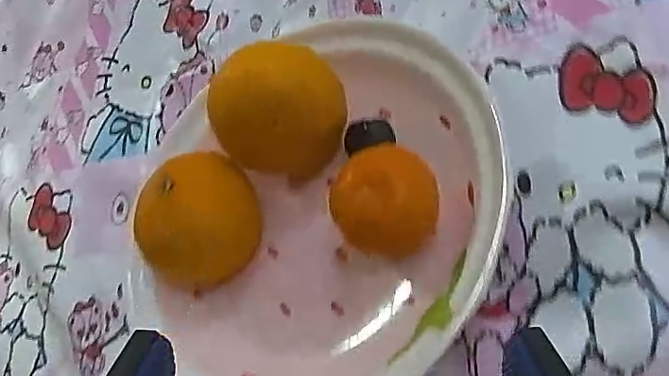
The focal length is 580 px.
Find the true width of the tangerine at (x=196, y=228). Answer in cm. Looks like 5.9 centimetres.
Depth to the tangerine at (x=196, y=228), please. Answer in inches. The depth is 9.8 inches.
